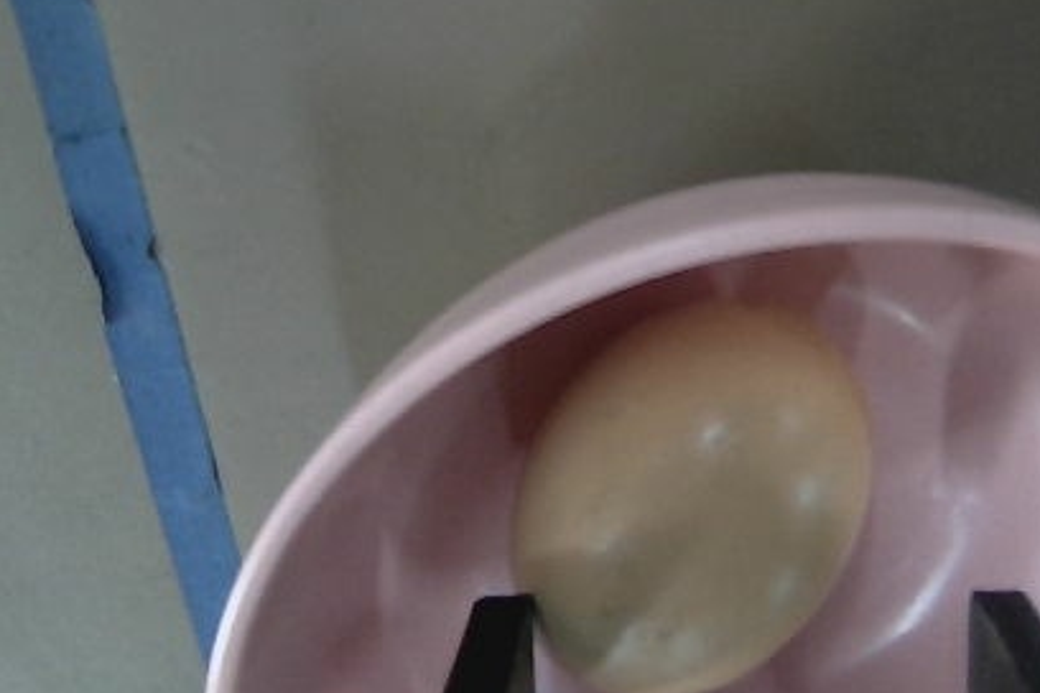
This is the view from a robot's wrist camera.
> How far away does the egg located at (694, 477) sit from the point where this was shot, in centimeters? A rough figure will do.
The camera is 14 cm from the egg located at (694, 477).
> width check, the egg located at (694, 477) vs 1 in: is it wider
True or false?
true
